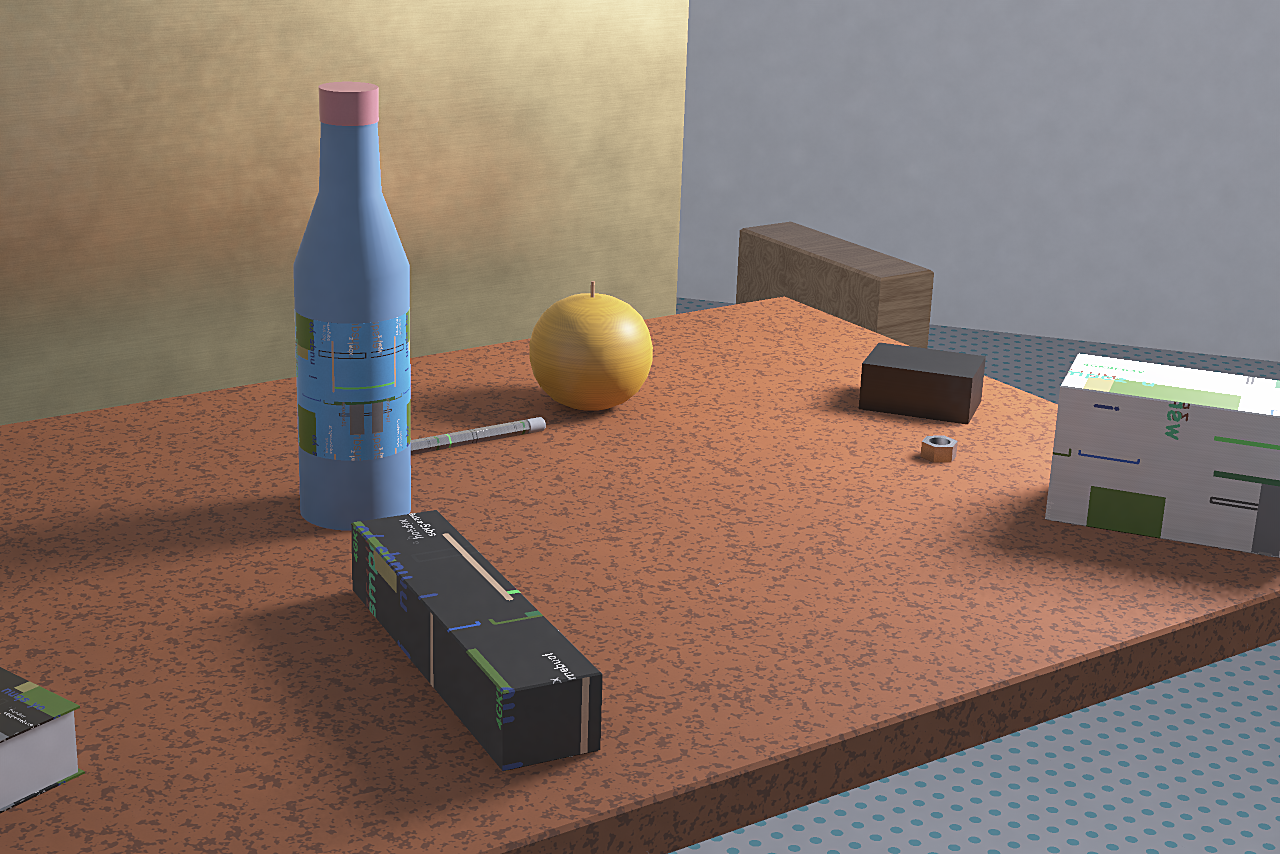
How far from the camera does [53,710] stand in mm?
768

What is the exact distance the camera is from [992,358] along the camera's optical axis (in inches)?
148.67

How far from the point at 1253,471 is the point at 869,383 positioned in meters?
0.28

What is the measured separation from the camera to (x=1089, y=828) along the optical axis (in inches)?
84.55

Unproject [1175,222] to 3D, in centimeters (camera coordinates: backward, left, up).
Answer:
(-378.6, -105.1, 40.1)

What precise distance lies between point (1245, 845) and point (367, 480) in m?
1.44

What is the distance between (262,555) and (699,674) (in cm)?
25.1

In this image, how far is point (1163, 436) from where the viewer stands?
1.04 m

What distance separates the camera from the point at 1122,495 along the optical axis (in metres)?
1.05

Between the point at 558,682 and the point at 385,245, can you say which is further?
the point at 385,245

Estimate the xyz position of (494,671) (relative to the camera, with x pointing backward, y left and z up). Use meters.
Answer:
(-0.799, 0.060, -0.101)

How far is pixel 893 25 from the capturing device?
3.81 meters

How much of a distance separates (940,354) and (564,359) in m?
0.25

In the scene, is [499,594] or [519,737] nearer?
[519,737]

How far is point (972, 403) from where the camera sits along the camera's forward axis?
122.5cm

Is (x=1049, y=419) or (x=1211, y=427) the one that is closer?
(x=1211, y=427)

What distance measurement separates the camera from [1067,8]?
12.172 feet
